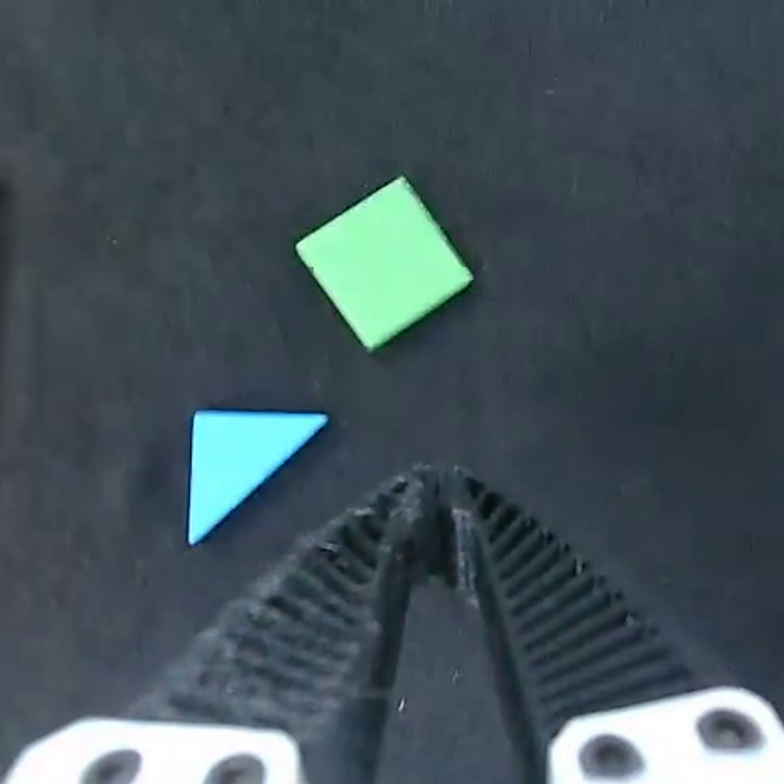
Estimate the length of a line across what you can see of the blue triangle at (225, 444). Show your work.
Actual size ≈ 2.6 cm
Opposite edges: (195, 412), (261, 483)
Apparent size = sqrt((261 - 195)^2 + (483 - 412)^2) = 97 px
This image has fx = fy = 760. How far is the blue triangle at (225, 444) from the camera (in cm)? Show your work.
Depth = focal length * actual size / apparent size = 760 * 2.6 / 97 = 20.4 cm
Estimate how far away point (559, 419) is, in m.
0.22
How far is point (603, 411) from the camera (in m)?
0.22
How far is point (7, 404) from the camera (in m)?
0.20
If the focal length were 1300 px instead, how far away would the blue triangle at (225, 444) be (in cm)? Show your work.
Depth = focal length * actual size / apparent size = 1300 * 2.6 / 97 = 34.8 cm
